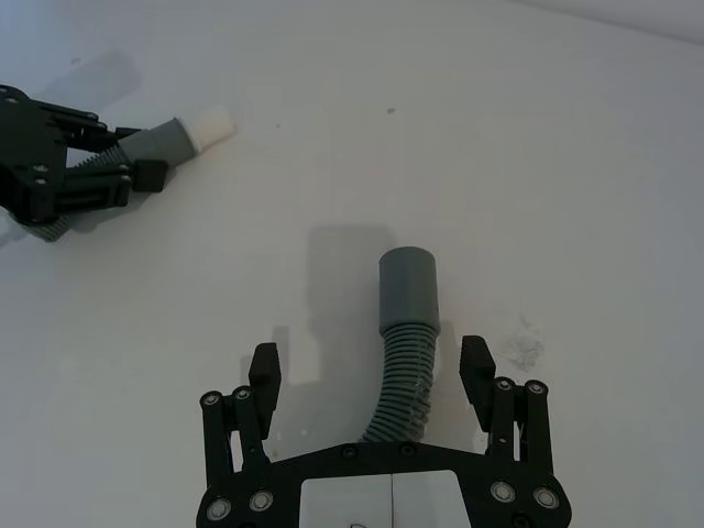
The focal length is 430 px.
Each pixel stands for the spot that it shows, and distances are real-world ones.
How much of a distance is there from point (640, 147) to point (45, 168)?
33.5 centimetres

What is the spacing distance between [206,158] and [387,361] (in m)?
0.18

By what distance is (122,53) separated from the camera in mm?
321

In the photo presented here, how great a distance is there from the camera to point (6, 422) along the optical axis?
20.6 cm

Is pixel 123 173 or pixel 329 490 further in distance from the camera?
pixel 123 173

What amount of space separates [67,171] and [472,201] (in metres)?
0.22

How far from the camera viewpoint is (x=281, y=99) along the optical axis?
0.29 metres

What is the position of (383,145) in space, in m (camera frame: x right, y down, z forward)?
(0.018, -0.075, 0.275)

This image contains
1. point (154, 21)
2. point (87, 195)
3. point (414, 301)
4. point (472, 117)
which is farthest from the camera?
point (154, 21)

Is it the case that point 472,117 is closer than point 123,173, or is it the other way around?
point 123,173

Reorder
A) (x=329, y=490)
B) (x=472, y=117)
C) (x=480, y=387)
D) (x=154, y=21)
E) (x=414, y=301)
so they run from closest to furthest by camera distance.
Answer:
(x=329, y=490), (x=480, y=387), (x=414, y=301), (x=472, y=117), (x=154, y=21)

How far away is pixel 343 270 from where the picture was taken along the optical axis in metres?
0.24

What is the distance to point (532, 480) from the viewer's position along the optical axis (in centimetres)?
10.4

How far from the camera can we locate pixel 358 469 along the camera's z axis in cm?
10.8

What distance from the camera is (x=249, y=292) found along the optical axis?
9.28 inches

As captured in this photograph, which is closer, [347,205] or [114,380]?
[114,380]

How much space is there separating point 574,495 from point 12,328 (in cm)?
28.9

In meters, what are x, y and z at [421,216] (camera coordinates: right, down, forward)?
(0.039, -0.028, 0.253)

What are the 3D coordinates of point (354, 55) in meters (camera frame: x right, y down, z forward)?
(0.000, -0.149, 0.307)

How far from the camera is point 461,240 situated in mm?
246

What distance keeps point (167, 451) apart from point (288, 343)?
0.07 m

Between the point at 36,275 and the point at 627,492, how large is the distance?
1.041 feet

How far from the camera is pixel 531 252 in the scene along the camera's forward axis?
241 millimetres
